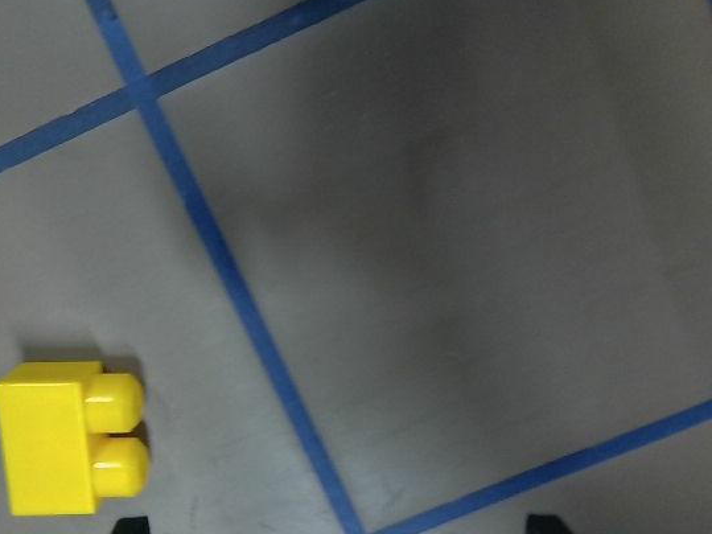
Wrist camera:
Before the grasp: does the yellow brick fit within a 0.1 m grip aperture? Yes
